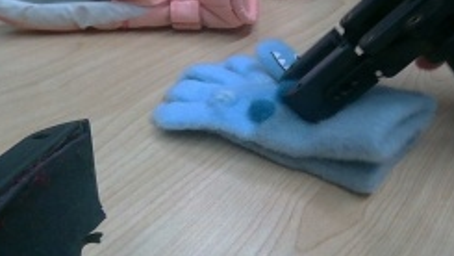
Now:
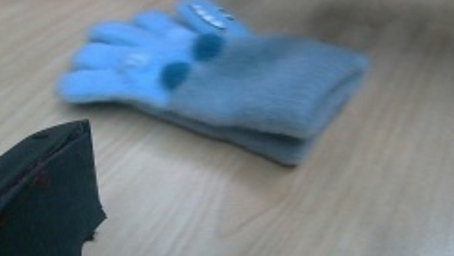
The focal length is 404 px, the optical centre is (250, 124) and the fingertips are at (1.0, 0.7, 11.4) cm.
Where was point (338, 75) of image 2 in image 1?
[407, 109]
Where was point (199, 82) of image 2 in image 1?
[281, 118]
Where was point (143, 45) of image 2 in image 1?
[231, 83]
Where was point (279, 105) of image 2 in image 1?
[354, 133]
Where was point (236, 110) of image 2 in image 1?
[314, 140]
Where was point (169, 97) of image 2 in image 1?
[254, 129]
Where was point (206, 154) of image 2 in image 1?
[285, 180]
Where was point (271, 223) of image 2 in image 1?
[347, 243]
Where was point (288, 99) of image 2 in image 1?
[361, 127]
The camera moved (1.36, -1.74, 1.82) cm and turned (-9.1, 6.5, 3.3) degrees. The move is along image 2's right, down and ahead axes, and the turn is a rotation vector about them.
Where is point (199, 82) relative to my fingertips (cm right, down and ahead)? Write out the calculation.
Same point in image 1: (281, 118)
Lens distortion: small
With the camera's turn undone = (281, 118) rotated by (9.1, -6.5, -3.3) degrees = (233, 53)
Shift in x = 233 − 199 = 34 px
Pixels from centre = 233 − 250 = -17 px
Depth = (focal length × move right − pixels from centre × move ahead) / shift = (404 × 1.36 − (-17) × 1.82) / 34 = (549.44 − (-30.94)) / 34 = 580.38 / 34 = 17.1 cm
Right of the camera = (x − centre x) × depth / focal length = (199 − 250) × 17.1 / 404 = -2.2 cm
Down from the camera = (y − centre y) × depth / focal length = (82 − 124) × 17.1 / 404 = -1.8 cm
Offset = (right, down, depth) − fingertips = (-2.2, -1.8, 17.1) − (1.0, 0.7, 11.4) = (-3.2, -2.5, 5.7) cm
Between the fingers? no
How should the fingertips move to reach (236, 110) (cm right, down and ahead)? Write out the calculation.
Same point in image 1: (314, 140)
Lens distortion: small
With the camera's turn undone = (314, 140) rotated by (9.1, -6.5, -3.3) degrees = (267, 73)
Shift in y = 73 − 110 = -37 px
Pixels from centre = 73 − 124 = -51 px
Depth = (focal length × move down − pixels from centre × move ahead) / shift = (404 × (-1.74) − (-51) × 1.82) / (-37) = (-702.96 − (-92.82)) / (-37) = -610.14 / (-37) = 16.5 cm
Right of the camera = (x − centre x) × depth / focal length = (236 − 250) × 16.5 / 404 = -0.6 cm
Down from the camera = (y − centre y) × depth / focal length = (110 − 124) × 16.5 / 404 = -0.6 cm
Offset = (right, down, depth) − fingertips = (-0.6, -0.6, 16.5) − (1.0, 0.7, 11.4) = (-1.6, -1.3, 5.1) cm
Between the fingers? no
